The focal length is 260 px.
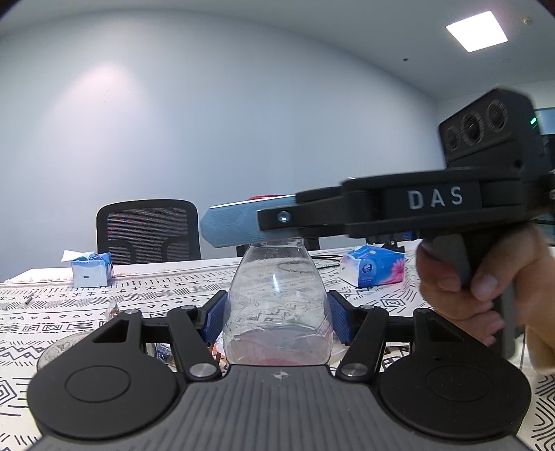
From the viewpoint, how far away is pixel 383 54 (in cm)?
238.7

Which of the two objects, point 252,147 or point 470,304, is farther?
point 252,147

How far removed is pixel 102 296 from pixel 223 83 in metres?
1.89

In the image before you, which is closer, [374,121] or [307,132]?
[307,132]

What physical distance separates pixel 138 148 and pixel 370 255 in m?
1.67

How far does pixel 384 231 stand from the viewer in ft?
0.27

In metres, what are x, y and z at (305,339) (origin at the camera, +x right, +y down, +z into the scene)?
(0.012, 0.044, 0.105)

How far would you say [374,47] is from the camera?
2.27 meters

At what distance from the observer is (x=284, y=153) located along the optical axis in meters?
2.01

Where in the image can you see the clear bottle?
[277, 295]

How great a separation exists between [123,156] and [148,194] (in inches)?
13.38

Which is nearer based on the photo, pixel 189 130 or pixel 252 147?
pixel 189 130

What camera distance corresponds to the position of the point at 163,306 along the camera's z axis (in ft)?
1.51

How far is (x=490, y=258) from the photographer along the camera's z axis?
4.29 inches

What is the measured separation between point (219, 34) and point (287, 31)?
0.74 meters

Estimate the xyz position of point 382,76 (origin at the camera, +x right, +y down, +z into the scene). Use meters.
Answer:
(1.319, -2.037, 2.616)

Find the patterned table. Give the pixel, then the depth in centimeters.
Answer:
[138,298], 50.1 centimeters

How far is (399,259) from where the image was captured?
1.968 ft

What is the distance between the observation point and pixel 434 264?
0.442 ft
